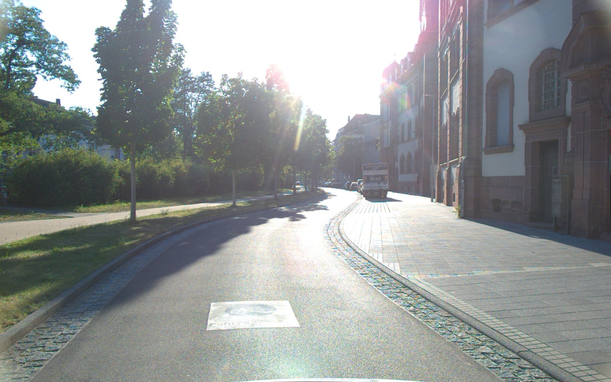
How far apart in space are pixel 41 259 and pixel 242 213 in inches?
563

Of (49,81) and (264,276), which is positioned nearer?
(264,276)

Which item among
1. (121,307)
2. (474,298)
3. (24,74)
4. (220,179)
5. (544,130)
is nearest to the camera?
(121,307)

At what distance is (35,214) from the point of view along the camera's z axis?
62.0ft

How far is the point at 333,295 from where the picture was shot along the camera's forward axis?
6948 mm

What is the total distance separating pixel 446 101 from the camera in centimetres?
3252

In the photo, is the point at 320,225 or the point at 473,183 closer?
the point at 320,225

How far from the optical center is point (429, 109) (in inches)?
2003

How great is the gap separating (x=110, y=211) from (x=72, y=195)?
2103 mm

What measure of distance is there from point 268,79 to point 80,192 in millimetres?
18412

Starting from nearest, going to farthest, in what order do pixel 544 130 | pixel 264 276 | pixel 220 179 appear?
1. pixel 264 276
2. pixel 544 130
3. pixel 220 179

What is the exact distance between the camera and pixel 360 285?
304 inches

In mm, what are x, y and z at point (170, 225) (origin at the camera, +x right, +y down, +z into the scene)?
(-4514, 1150, 16598)

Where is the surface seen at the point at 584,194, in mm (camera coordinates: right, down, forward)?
(6781, 161, 12722)

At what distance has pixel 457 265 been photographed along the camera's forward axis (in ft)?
29.8

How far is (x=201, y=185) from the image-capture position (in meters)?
39.0

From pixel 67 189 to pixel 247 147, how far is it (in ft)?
31.3

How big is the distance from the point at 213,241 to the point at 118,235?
2555 millimetres

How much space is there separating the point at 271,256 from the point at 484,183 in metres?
11.3

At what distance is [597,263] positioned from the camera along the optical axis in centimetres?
889

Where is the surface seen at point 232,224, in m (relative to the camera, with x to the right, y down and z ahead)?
(-2.64, 1.19, 17.38)

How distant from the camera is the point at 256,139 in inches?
1053

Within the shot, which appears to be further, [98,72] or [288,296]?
[98,72]
